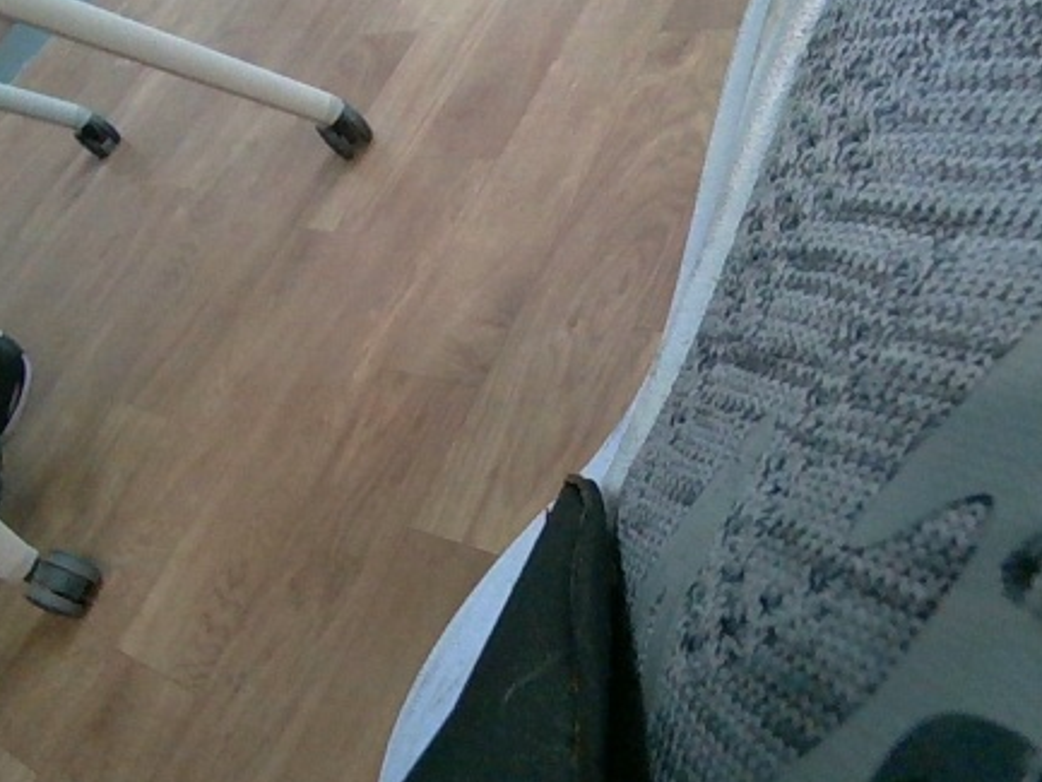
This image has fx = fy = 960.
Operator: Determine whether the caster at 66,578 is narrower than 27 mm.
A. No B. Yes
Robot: A.
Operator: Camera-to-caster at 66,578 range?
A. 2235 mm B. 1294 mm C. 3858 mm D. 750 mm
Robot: D.
